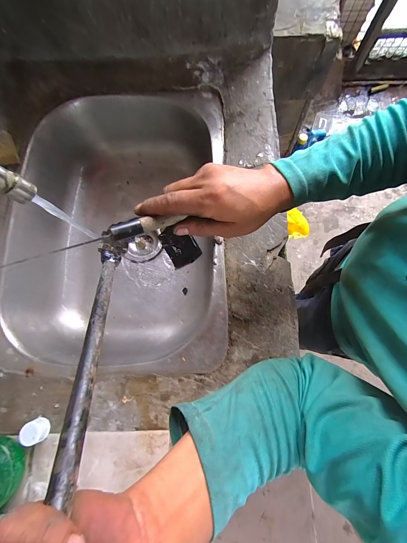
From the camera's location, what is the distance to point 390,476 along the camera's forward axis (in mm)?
166

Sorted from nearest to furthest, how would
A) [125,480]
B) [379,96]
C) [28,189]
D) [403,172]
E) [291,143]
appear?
[28,189] → [403,172] → [125,480] → [291,143] → [379,96]

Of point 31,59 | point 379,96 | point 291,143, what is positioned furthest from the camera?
point 379,96

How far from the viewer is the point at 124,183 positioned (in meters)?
0.640

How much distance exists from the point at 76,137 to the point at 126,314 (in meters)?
0.417

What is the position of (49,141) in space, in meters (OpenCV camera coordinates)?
(-0.326, -0.278, 0.527)

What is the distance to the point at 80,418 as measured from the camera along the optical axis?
0.607 feet

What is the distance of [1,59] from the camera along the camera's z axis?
1.574ft

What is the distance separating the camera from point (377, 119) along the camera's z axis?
267 millimetres

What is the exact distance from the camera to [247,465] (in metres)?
0.216

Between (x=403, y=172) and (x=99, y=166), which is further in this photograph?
(x=99, y=166)

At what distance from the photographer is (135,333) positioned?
541mm

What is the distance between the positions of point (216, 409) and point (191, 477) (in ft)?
0.201

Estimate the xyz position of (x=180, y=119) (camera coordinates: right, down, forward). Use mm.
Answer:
(-48, -336, 524)

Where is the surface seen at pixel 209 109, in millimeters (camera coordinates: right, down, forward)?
(15, -339, 492)

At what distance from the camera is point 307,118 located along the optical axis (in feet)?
4.854

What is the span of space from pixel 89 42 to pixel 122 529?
697 mm

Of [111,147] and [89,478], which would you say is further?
[111,147]

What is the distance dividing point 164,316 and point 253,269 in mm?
253

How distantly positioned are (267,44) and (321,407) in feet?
2.146

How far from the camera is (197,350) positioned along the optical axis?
0.400m

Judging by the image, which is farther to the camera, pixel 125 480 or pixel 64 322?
pixel 64 322

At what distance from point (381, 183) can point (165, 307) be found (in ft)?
1.524
